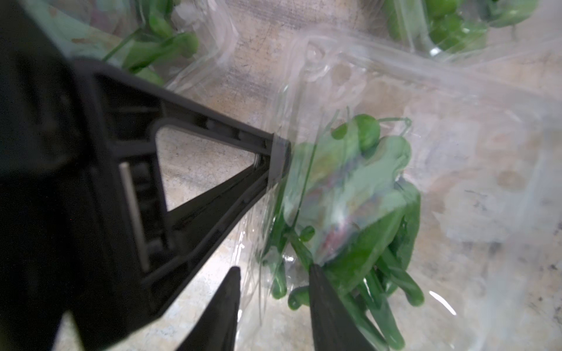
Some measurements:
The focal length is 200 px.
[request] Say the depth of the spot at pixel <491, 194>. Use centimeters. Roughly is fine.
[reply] About 16 cm from the camera.
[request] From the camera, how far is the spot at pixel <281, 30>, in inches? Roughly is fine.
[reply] Roughly 6 in from the viewpoint.
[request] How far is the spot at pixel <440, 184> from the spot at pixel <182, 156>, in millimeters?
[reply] 211 mm or so.
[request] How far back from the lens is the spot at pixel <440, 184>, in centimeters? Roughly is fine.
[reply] That's 16 cm.
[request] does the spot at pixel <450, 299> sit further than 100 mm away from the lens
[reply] yes
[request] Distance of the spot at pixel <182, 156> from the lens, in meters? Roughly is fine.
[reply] I'd estimate 0.16 m.
